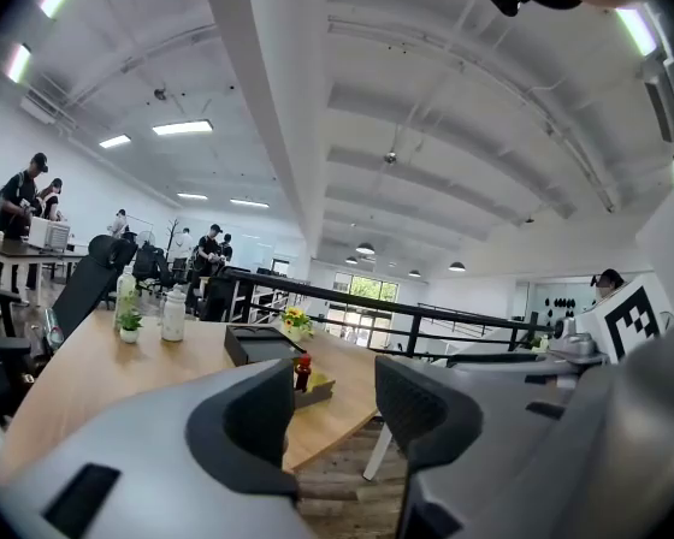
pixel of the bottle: column 302, row 369
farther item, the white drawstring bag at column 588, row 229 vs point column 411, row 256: Not in this picture.
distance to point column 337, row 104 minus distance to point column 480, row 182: -1.02 meters.
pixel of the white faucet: White faucet not found.
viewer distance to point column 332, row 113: 2.42 meters.
